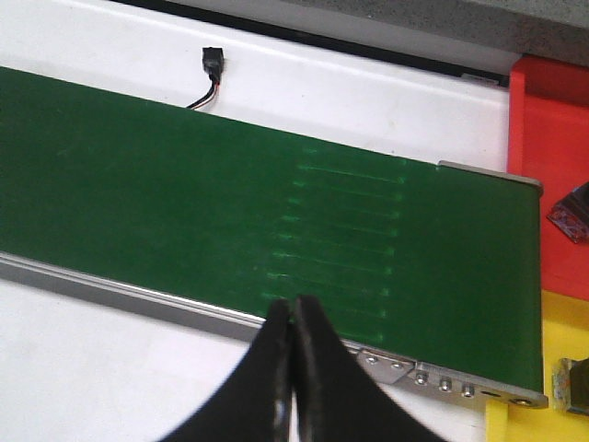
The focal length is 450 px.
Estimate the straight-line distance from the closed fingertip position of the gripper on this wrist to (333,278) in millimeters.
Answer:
185

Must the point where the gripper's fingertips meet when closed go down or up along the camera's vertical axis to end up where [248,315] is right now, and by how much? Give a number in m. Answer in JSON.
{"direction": "down", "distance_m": 0.034}

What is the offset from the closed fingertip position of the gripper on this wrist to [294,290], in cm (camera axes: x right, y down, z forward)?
(-0.1, 2.0, 17.7)

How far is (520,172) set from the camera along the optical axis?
0.393 meters

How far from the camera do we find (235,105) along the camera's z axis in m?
0.454

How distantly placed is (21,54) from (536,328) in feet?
1.735

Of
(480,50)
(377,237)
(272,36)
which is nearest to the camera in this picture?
(377,237)

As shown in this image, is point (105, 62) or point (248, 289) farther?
point (105, 62)

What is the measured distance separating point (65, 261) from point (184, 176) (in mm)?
96

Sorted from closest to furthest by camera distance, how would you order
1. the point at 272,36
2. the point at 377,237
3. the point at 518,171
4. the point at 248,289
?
1. the point at 248,289
2. the point at 377,237
3. the point at 518,171
4. the point at 272,36

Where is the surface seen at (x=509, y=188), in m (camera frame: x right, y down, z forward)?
(0.161, -0.016, 0.337)

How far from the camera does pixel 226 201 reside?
32.3 cm

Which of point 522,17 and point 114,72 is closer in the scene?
point 522,17

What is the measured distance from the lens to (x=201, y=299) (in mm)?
289

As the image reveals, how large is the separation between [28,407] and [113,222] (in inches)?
5.58

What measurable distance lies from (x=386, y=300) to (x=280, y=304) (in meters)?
0.198

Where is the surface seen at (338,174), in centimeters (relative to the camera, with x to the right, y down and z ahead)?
(3.5, -2.7, 33.8)

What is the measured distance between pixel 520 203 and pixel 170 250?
9.87 inches

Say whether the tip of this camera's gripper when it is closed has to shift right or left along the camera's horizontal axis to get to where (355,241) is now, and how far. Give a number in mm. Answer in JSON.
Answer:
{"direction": "right", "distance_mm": 41}

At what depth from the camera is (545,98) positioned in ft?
1.547

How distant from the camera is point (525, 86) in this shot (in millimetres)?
465

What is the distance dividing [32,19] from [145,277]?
0.378 meters

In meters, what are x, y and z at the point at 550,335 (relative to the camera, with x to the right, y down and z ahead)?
(0.201, 0.097, 0.355)

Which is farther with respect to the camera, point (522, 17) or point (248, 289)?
point (522, 17)

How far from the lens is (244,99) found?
45.8 centimetres

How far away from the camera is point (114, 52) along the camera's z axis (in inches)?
18.96

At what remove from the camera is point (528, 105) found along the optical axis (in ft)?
1.535
